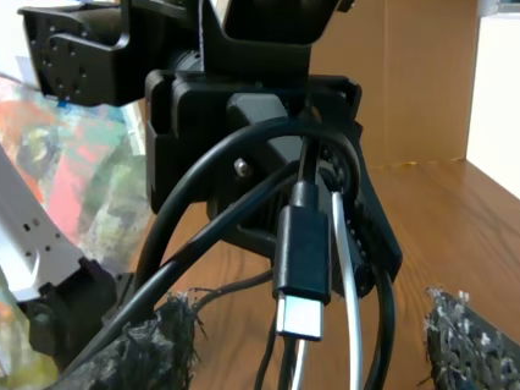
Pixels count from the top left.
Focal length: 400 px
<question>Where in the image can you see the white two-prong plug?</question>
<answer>Not in frame</answer>
<question>How far would my fingertips travel in a straight line to get to the black plug? Round it. Spell it out.</question>
<answer>Two centimetres</answer>
